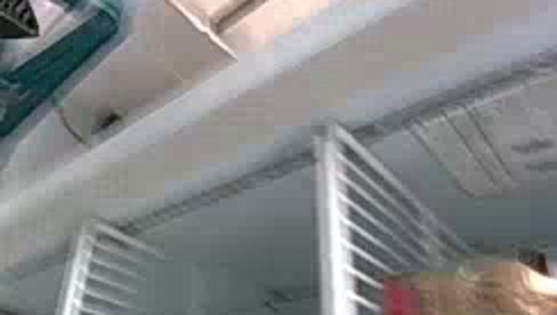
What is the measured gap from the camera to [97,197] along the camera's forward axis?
0.488 meters

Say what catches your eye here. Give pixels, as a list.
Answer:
- teal basket (62, 65)

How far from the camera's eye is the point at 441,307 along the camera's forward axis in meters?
0.298

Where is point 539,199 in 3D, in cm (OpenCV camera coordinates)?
(23.1, 3.9, 47.1)

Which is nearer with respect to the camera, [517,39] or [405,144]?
[517,39]

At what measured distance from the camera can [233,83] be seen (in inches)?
15.03

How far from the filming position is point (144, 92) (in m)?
1.322

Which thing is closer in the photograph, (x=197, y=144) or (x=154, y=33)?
(x=197, y=144)

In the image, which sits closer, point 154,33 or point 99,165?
point 99,165

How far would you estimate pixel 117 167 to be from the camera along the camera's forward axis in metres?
0.451

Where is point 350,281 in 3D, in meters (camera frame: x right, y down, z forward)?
(0.042, 0.075, 0.303)

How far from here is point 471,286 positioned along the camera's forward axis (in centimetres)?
29.1

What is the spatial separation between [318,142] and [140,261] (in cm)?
30.8

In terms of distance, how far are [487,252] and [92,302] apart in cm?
43.2

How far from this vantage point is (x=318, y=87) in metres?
0.359

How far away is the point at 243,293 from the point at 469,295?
427mm

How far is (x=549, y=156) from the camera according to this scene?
1.366 feet

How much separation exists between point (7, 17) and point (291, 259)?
19.10 inches
